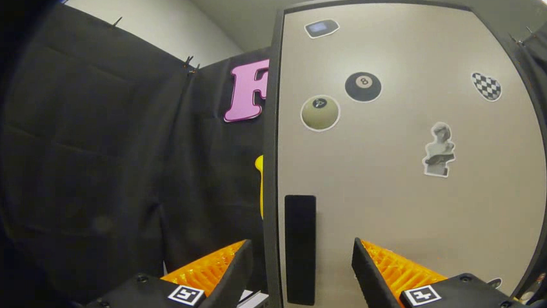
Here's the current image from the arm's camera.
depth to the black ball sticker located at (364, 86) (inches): 8.1
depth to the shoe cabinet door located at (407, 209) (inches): 6.4
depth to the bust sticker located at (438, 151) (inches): 6.3
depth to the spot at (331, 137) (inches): 8.3
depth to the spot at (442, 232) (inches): 5.5
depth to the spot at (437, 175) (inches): 6.1
